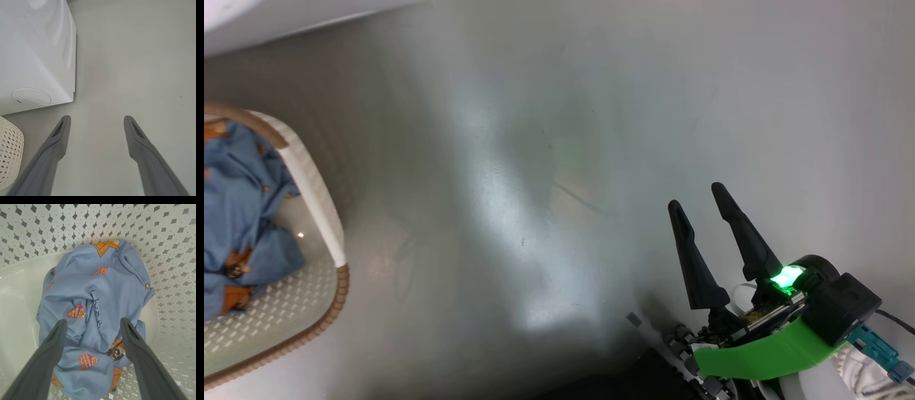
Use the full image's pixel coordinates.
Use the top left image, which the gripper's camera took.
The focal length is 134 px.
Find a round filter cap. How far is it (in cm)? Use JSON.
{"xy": [30, 97], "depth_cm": 38.1}
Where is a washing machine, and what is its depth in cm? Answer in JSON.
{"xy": [0, 54], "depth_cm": 24.5}
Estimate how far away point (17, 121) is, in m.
0.454
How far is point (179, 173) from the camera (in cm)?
27.0
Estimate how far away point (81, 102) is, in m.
0.424
